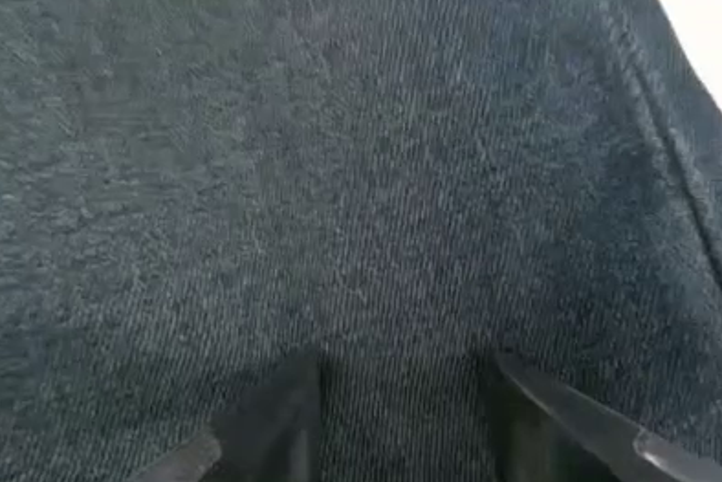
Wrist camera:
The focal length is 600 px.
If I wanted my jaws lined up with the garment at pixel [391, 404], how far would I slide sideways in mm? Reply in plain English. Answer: Best guess: 2 millimetres left.
